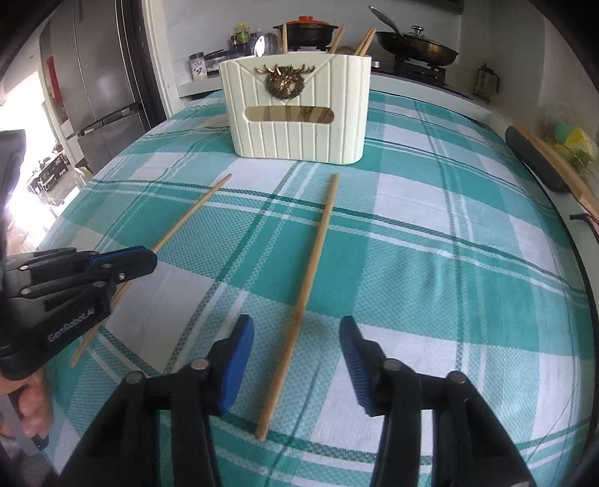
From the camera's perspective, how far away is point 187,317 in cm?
13.9

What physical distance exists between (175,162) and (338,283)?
285mm

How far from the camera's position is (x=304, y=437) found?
9.5 centimetres

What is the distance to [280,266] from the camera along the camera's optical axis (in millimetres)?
162

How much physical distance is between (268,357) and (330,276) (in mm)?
67

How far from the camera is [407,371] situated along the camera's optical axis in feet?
0.228

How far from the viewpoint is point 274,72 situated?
16.5 centimetres

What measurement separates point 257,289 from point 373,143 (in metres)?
0.256

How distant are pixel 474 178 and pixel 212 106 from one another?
0.579m

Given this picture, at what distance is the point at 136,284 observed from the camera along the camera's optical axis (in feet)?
0.514

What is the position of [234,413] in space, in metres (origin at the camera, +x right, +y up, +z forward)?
(-0.034, -0.085, 0.104)

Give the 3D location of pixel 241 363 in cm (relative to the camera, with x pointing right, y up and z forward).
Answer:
(-2.3, -4.5, 9.0)

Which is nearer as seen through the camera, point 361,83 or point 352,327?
point 352,327

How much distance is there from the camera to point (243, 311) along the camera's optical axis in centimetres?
14.1

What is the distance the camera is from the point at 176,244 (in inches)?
7.13

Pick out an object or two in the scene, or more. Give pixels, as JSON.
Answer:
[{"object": "wok", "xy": [416, 45]}, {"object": "fridge", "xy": [97, 75]}]

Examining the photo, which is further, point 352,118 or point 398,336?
point 352,118

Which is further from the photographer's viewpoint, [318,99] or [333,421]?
[318,99]
